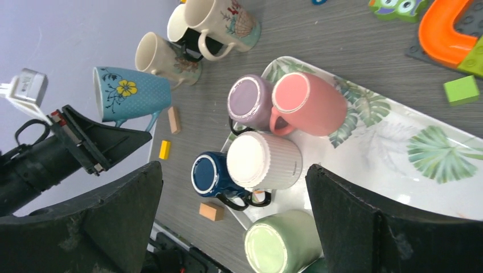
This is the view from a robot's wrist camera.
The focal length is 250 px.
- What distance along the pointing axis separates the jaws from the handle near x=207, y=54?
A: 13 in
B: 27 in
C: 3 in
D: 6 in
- A
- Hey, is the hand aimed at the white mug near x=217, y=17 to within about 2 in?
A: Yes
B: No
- B
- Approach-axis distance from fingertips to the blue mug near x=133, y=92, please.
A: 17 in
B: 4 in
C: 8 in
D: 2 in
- C
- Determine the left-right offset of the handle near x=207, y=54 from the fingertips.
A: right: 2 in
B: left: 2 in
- B
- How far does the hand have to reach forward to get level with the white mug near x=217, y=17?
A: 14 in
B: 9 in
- A
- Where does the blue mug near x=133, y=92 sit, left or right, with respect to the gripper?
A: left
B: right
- A
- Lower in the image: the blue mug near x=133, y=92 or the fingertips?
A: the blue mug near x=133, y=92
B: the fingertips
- B
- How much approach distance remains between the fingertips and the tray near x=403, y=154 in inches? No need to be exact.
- 4 in
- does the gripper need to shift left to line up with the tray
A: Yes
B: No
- B
